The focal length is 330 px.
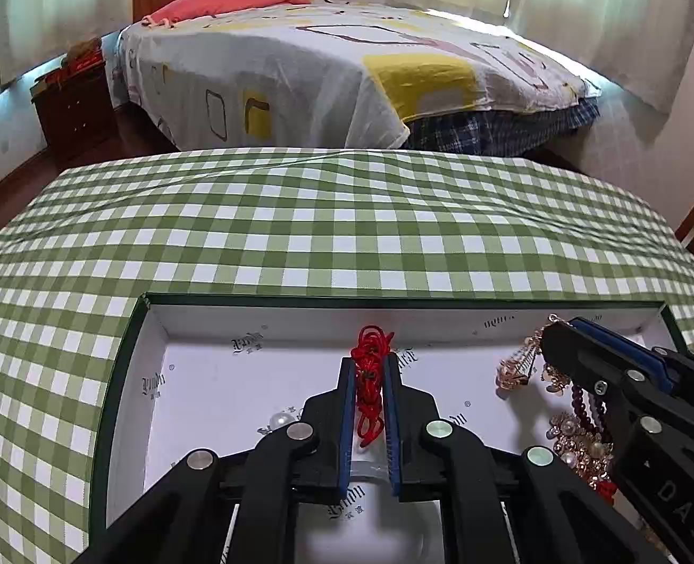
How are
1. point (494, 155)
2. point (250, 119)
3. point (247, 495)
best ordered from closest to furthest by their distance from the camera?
point (247, 495) → point (250, 119) → point (494, 155)

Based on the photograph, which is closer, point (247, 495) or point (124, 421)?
point (247, 495)

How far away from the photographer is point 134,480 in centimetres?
10.2

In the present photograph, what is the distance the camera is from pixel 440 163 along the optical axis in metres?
0.313

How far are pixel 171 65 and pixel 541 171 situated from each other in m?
0.926

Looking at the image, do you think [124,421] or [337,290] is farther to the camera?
[337,290]

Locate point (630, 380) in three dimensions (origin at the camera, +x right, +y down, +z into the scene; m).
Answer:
(0.087, 0.030, 0.068)

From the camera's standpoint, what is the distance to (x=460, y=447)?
6.7 cm

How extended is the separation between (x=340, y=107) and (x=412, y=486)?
381 mm

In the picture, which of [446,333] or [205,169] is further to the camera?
[205,169]

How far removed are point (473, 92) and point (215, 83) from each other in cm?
48.2

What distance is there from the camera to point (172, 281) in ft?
0.604

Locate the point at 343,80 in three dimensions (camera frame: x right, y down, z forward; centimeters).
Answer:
(-0.8, -23.3, 32.6)

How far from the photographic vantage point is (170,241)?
0.202 m

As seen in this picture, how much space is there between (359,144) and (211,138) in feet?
1.572

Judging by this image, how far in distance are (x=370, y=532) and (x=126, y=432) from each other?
113 mm

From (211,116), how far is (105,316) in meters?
0.600

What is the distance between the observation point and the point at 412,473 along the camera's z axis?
64mm

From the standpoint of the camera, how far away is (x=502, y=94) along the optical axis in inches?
19.52

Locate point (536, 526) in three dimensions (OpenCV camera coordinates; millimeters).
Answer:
(37, 50, 43)

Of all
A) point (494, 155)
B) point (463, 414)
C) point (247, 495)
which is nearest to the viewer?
point (247, 495)

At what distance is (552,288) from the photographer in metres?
0.193

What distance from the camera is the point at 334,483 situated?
0.065 m
